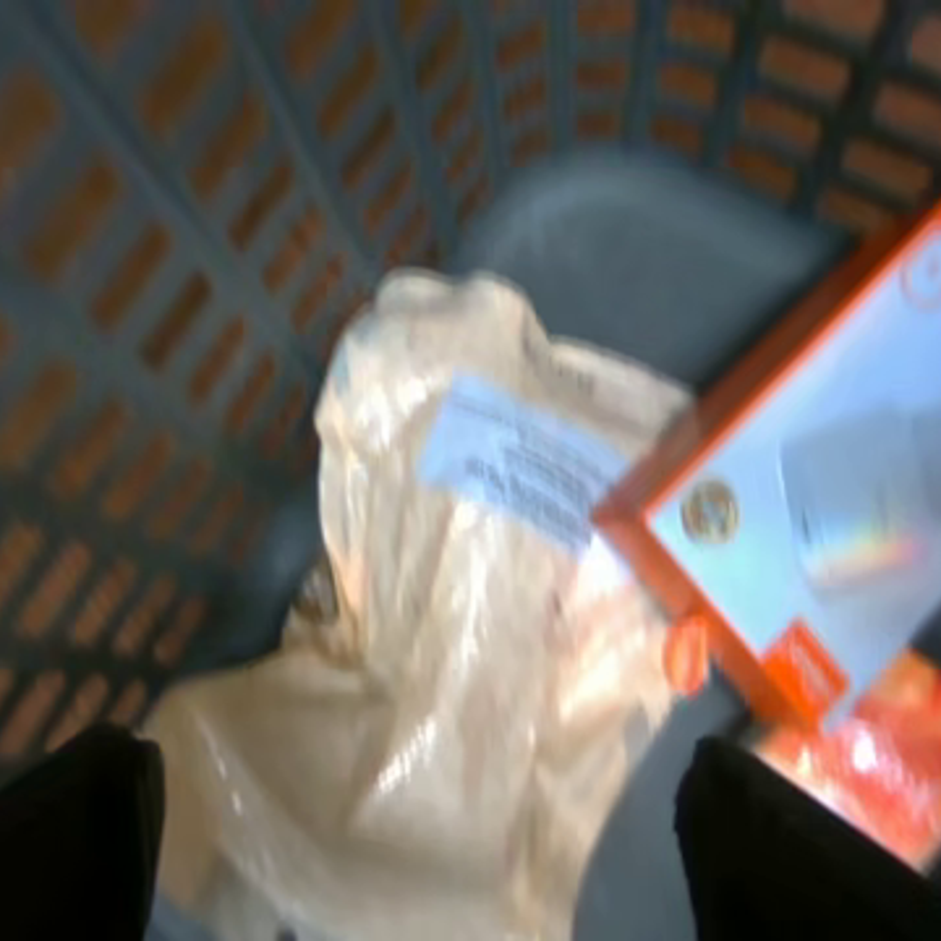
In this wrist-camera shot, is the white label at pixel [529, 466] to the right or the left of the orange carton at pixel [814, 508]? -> left
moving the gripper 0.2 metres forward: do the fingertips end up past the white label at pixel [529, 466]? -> yes
